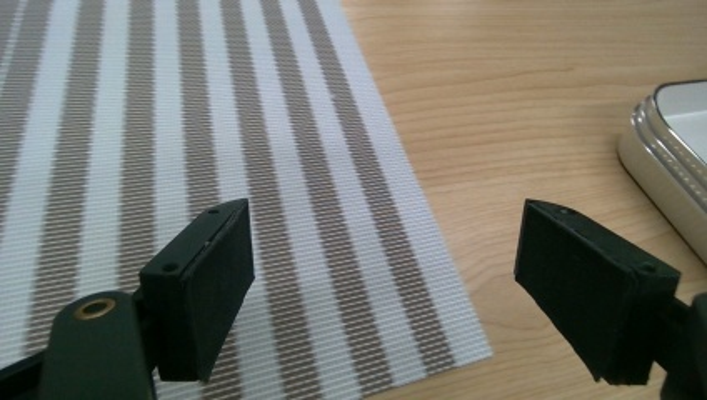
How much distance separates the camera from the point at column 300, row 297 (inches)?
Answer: 4.7 in
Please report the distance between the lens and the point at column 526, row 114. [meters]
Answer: 0.197 m
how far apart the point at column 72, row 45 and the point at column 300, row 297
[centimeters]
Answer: 15.6 cm
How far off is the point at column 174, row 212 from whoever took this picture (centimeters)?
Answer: 12.9 cm
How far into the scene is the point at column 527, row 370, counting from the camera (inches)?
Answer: 4.8 in
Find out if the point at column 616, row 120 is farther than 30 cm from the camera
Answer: no
